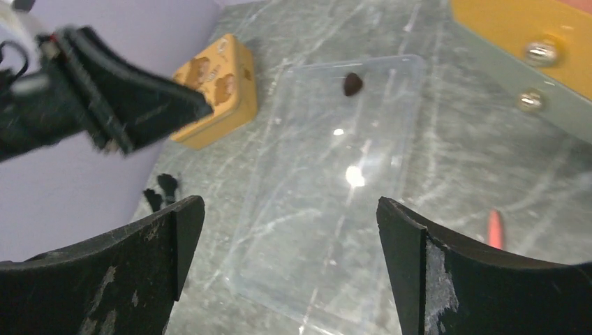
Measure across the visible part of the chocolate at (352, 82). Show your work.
Real span ≈ 3.3 cm
Edge pixels: (343, 92), (359, 76)
Span in pixels = sqrt((359 - 343)^2 + (92 - 76)^2) = 23 px
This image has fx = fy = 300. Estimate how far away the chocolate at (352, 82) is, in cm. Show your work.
Distance = focal length * real span / span in pixels = 300 * 3.3 / 23 = 43.0 cm
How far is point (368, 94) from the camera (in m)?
0.451
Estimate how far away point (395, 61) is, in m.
0.443
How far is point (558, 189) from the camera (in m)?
0.299
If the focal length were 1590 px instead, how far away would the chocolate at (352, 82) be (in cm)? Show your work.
Distance = focal length * real span / span in pixels = 1590 * 3.3 / 23 = 228.1 cm
